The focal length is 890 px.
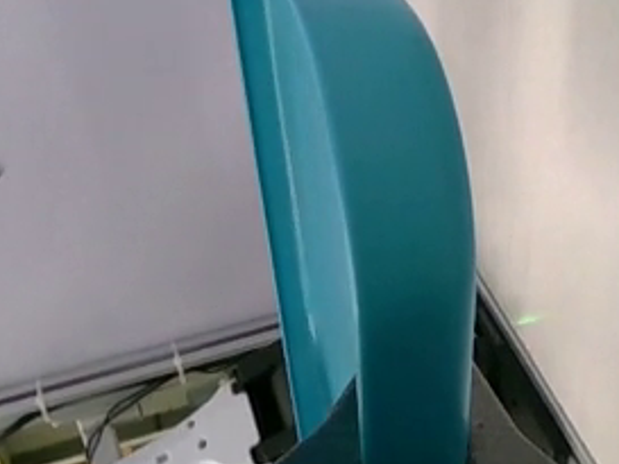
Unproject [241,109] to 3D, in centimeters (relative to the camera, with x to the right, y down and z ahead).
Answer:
(-5.6, -10.5, 78.1)

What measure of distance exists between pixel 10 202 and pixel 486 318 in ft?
1.431

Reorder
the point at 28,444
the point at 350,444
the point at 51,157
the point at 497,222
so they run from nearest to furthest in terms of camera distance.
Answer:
the point at 350,444 → the point at 497,222 → the point at 51,157 → the point at 28,444

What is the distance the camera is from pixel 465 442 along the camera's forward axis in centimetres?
8.7

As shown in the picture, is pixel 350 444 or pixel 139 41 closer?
pixel 350 444

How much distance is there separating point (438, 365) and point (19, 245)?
0.778m

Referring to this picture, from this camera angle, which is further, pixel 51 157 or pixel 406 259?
pixel 51 157

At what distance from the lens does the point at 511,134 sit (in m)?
0.451

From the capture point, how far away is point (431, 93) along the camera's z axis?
0.079m

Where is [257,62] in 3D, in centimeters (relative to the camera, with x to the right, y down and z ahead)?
(-1.4, -4.6, 24.9)

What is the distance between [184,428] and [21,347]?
39.7cm

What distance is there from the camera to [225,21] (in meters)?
0.725

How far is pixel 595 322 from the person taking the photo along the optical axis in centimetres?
40.6

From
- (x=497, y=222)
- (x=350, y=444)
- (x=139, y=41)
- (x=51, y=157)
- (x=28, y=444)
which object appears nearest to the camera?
(x=350, y=444)

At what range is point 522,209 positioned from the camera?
46.2 cm

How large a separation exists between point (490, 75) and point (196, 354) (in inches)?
22.01

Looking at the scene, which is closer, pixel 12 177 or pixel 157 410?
pixel 12 177

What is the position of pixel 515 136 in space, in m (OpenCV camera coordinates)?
(0.105, -0.049, 0.445)

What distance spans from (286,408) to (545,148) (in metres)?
0.219

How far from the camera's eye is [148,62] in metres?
0.731

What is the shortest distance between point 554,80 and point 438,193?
1.089ft

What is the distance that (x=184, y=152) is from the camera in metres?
0.796

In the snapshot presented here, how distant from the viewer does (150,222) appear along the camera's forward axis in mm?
838
